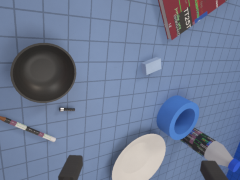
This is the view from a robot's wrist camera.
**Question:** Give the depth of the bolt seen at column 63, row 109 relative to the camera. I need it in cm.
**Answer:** 34.4 centimeters

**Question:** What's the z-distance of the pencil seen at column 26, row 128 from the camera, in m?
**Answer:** 0.321 meters

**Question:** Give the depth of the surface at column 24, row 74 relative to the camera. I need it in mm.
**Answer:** 293 millimeters

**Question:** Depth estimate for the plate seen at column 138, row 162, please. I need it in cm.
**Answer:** 52.2 centimeters

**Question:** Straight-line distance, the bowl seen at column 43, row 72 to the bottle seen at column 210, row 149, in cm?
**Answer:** 43.5 centimeters

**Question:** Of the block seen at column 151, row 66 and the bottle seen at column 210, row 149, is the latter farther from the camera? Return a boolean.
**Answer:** True

